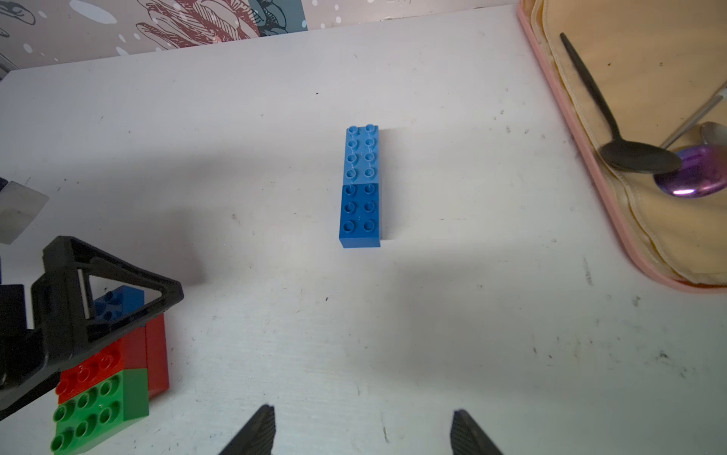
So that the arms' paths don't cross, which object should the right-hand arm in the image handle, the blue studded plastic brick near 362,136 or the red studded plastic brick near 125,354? the blue studded plastic brick
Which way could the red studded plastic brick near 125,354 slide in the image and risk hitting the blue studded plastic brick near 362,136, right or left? right
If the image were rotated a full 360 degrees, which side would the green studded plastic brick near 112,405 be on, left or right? left
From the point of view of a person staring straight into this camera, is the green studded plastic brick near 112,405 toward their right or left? right
